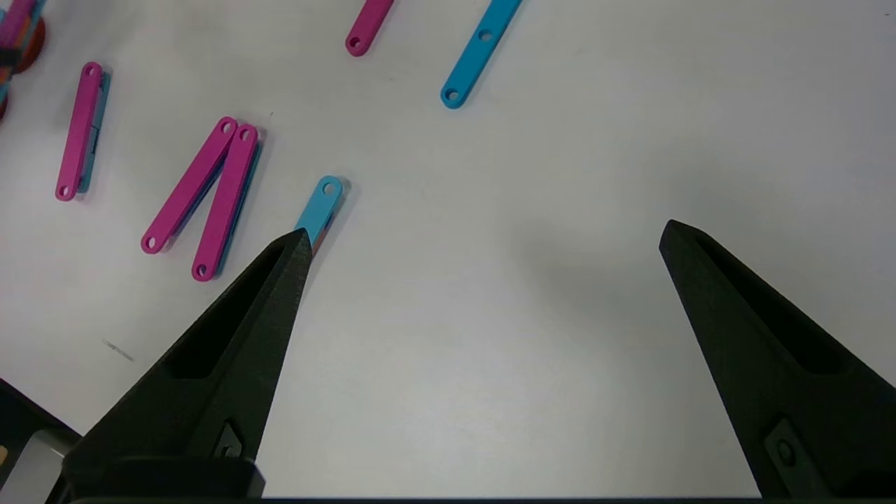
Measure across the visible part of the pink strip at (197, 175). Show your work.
Physical size: about 13.0 cm
Edges: (147, 252), (234, 120)
Apparent size = sqrt((234 - 147)^2 + (252 - 120)^2) = 158 px
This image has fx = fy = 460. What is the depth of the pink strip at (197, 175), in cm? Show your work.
Distance = focal length * physical size / apparent size = 460 * 13.0 / 158 = 37.8 cm
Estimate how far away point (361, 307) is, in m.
0.328
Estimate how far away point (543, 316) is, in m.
0.298
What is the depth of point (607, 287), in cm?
29.1
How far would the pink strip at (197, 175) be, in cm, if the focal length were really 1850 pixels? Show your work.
Distance = focal length * physical size / apparent size = 1850 * 13.0 / 158 = 152.2 cm
